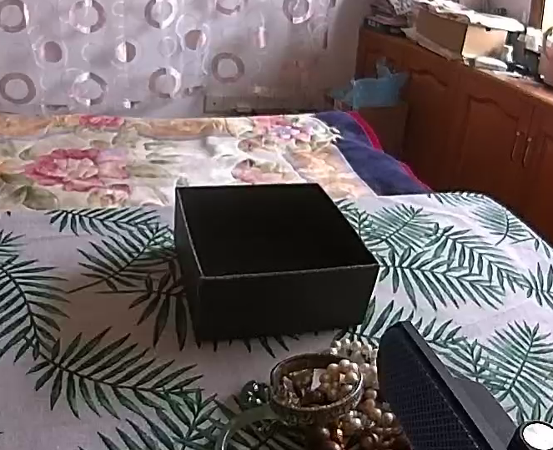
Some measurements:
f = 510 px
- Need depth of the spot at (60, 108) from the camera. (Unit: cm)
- Its depth is about 204.0cm.
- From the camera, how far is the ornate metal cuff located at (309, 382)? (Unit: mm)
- Approximately 307mm.
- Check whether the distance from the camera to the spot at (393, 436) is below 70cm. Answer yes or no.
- Yes
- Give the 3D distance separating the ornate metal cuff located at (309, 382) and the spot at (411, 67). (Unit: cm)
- Close to 195.2cm.
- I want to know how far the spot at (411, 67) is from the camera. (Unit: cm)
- I'd say 202.7cm.
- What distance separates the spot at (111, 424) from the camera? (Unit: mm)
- I'd say 273mm.
